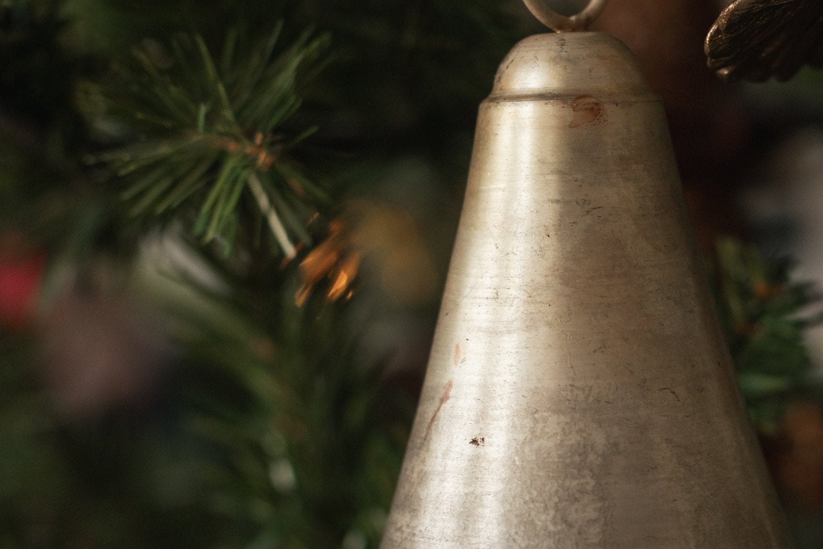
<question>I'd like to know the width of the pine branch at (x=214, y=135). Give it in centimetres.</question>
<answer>around 4.0 cm</answer>
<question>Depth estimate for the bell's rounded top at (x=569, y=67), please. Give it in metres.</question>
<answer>around 0.249 m</answer>
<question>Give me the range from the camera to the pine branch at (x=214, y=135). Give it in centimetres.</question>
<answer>around 26.8 cm</answer>
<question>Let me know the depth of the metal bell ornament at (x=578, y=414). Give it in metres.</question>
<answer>around 0.243 m</answer>
